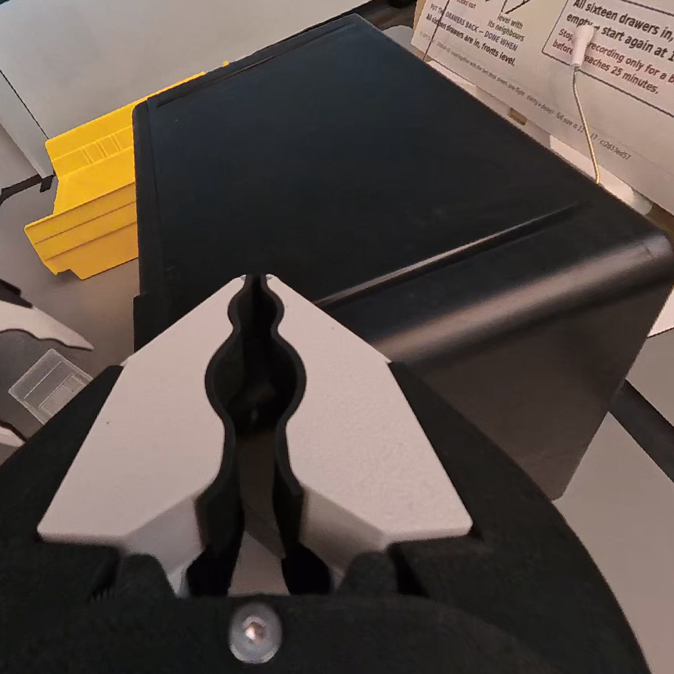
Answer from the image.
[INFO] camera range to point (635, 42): 9.6 in
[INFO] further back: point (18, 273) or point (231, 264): point (18, 273)
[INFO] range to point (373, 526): 2.7 in
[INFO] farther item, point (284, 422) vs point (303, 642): point (284, 422)
